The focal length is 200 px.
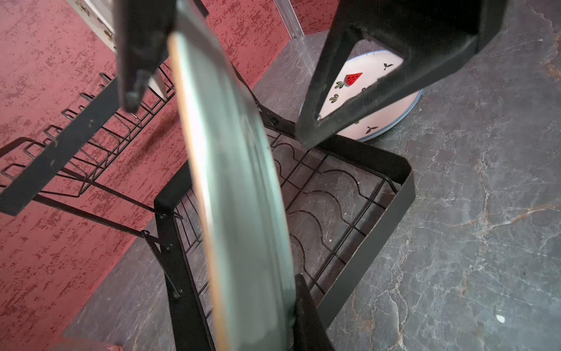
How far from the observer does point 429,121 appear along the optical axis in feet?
0.86

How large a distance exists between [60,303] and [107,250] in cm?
15.1

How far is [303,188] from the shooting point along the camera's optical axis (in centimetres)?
28.8

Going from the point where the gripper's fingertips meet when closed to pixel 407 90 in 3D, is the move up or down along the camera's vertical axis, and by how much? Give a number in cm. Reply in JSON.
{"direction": "up", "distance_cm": 8.5}

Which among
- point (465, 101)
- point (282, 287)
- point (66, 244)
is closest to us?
point (282, 287)

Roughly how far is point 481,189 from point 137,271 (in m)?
0.63

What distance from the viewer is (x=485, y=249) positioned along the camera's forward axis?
17.4 centimetres

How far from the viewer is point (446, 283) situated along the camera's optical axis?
177mm

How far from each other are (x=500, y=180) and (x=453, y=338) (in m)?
0.14

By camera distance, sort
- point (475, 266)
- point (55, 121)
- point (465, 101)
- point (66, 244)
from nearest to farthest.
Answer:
point (475, 266) < point (465, 101) < point (55, 121) < point (66, 244)

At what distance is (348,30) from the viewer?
3.94 inches

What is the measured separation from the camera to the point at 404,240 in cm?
21.0

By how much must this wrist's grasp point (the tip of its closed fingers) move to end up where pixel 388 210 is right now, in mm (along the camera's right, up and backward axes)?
(96, 22, -77)

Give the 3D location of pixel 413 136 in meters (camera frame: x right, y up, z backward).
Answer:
(0.180, 0.047, -0.264)

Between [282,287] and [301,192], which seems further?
[301,192]

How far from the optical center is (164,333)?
32.2cm

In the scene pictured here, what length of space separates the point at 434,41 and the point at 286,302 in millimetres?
106

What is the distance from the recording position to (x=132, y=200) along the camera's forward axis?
1.182 feet

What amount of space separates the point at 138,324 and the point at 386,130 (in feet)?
1.74

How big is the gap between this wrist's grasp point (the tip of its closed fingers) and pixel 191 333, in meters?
0.21

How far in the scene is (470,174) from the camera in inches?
8.20

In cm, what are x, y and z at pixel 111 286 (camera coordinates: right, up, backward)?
(-41.8, -26.1, -49.2)

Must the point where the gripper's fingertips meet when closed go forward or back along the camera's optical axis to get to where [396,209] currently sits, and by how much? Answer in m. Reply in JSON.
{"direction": "forward", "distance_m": 0.088}

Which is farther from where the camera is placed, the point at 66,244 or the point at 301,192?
the point at 66,244

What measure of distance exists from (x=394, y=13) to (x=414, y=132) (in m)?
0.22

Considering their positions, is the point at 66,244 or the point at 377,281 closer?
the point at 377,281

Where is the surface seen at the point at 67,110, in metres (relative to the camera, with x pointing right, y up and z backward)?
(-0.449, 0.127, -0.419)
